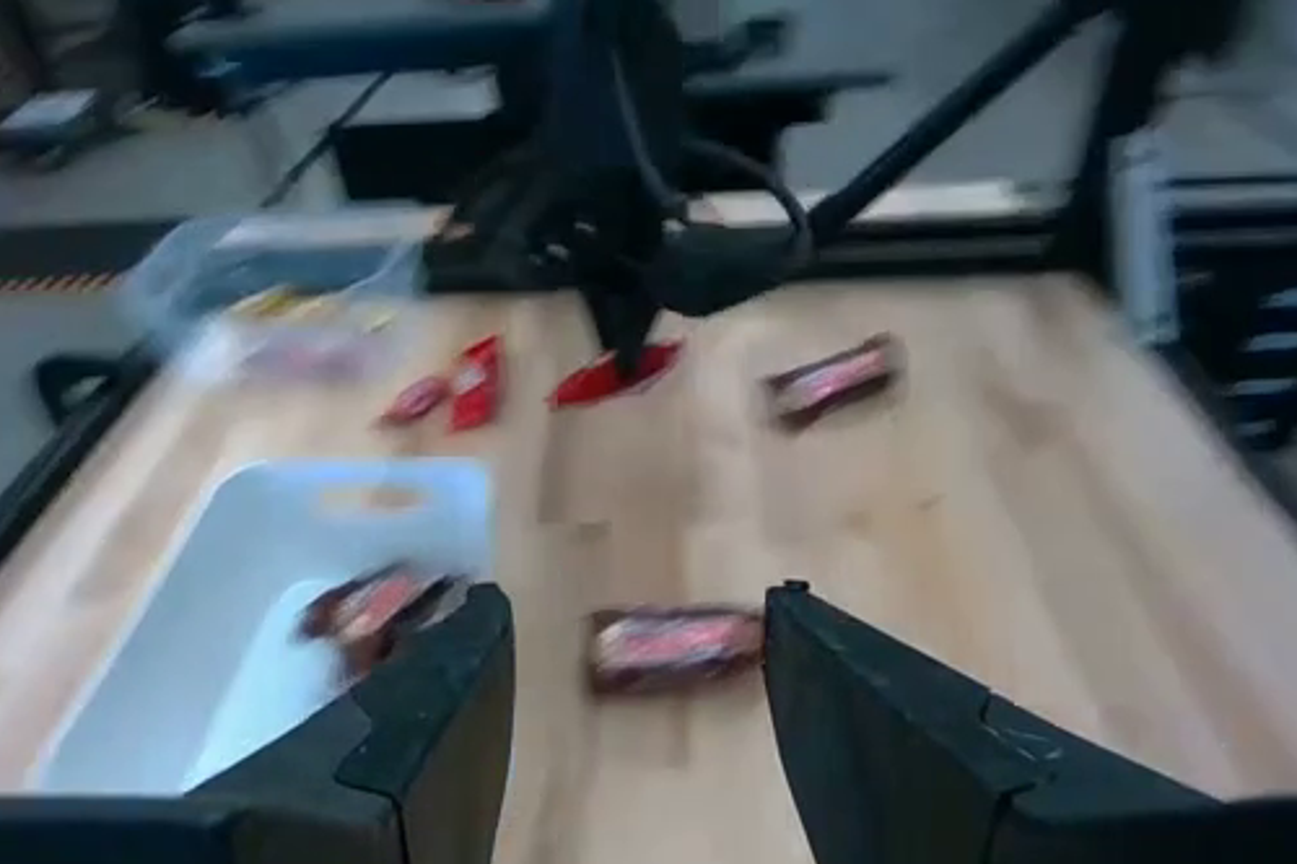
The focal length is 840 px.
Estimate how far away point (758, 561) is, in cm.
45.2
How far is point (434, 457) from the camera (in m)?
0.543
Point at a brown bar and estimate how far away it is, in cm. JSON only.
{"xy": [675, 644], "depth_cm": 38.3}
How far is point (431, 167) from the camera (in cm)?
150.3
